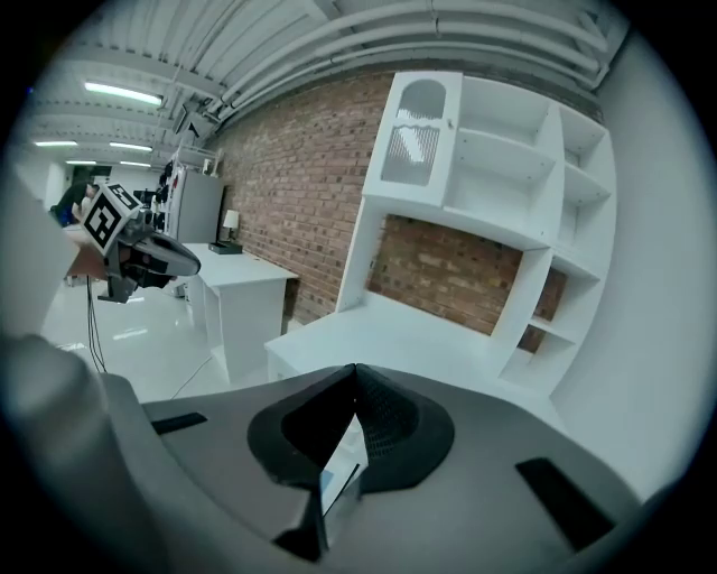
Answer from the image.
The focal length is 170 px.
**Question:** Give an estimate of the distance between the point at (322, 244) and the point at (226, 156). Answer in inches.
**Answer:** They're about 87.5 inches apart.

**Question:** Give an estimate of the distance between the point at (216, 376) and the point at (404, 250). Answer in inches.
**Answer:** They're about 59.7 inches apart.

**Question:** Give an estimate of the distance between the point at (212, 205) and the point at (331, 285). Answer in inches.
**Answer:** They're about 74.0 inches apart.

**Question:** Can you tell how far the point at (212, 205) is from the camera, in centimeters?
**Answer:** I'd say 154.2 centimeters.

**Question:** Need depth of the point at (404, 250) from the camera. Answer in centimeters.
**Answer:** About 88.4 centimeters.

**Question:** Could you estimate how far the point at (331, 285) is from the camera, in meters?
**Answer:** Close to 1.119 meters.

